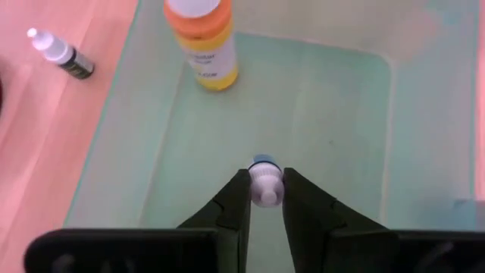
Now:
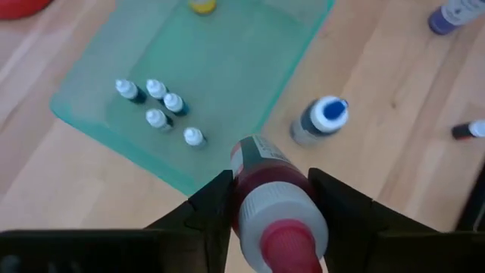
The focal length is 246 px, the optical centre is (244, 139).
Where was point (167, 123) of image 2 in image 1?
out of view
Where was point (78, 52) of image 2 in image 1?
[45, 225]
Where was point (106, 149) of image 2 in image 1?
out of view
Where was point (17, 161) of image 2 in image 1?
out of view
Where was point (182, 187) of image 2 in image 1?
out of view
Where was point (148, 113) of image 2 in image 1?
out of view
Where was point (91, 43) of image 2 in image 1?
[62, 202]
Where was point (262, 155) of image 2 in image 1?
moved
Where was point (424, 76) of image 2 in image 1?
out of view
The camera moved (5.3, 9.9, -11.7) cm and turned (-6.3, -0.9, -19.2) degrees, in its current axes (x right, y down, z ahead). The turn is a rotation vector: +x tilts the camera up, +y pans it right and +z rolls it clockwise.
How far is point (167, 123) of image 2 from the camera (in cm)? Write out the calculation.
Same point in image 1: out of view, so can't triangulate
Depth by eye ≈ 26.6 cm
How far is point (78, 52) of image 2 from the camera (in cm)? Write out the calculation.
Same point in image 1: (45, 225)
Lens distortion: small
With the camera's turn undone = (45, 225) rotated by (6.3, 0.9, 19.2) degrees = (42, 129)
Shift in y = 129 - 52 = 77 px
Pixels from centre = 129 - 139 = -10 px
Depth = (focal length × move down - pixels from centre × move ahead) / shift = (246 × 9.9 - (-10) × (-11.7)) / 77 = (2435.4 - 117) / 77 = 2318.4 / 77 = 30.1 cm
